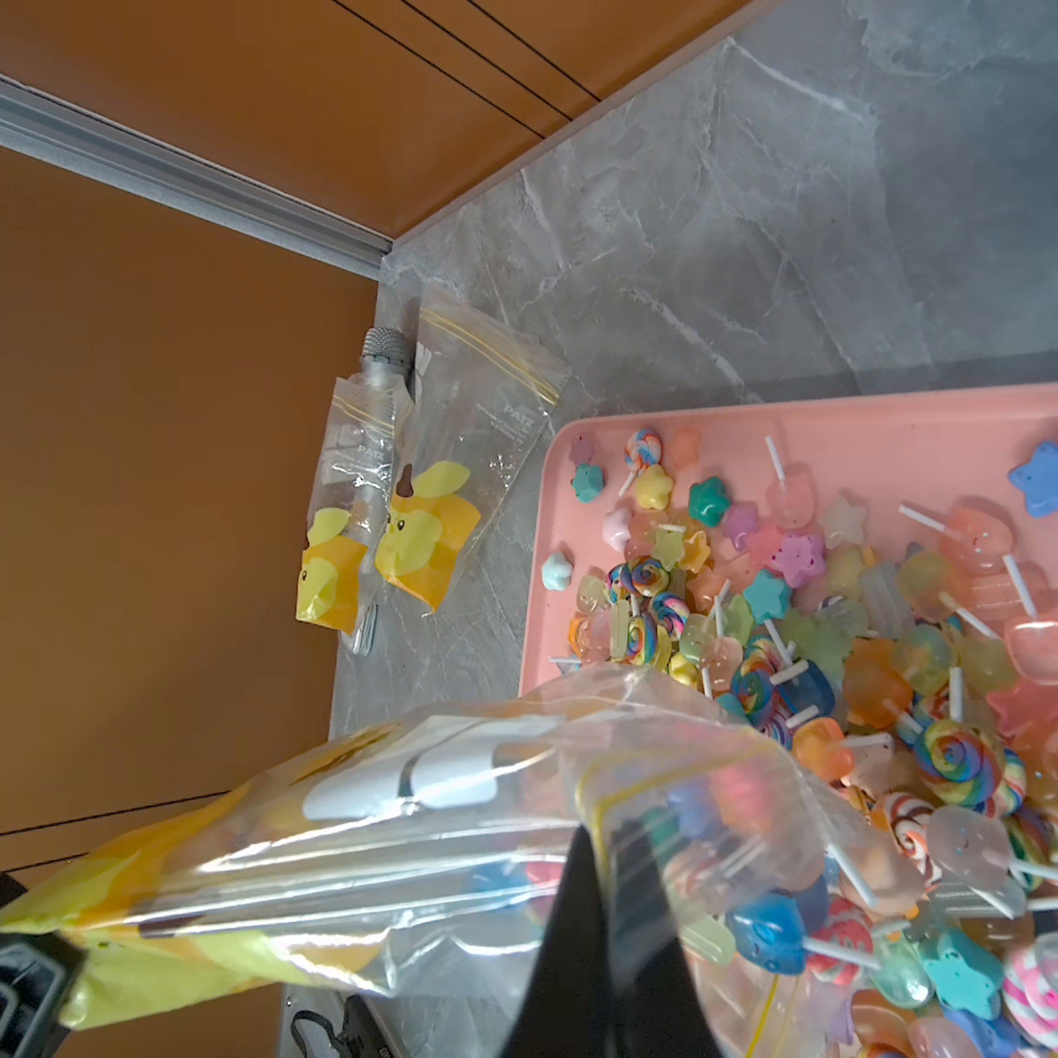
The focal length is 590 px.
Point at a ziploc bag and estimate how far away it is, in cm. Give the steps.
Location: (486, 380)
Opposite edges: (391, 582), (502, 324)
Size in pixels = √((502 − 391)² + (582 − 324)²) = 281 px
True size ≈ 19.8 cm
Depth = focal length × true size / size in pixels = 590 × 19.8 / 281 = 41.6 cm
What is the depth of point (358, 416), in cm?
47.3
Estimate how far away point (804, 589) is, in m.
0.263
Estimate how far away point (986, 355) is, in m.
0.226
